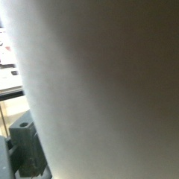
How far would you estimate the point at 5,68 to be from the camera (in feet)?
5.618

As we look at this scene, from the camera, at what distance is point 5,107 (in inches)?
58.19

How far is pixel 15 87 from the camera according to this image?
1290mm

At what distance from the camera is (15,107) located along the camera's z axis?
5.000 ft

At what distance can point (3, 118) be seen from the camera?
4.859 ft

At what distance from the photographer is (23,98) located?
1.551 m

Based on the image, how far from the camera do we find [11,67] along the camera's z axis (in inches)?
67.76
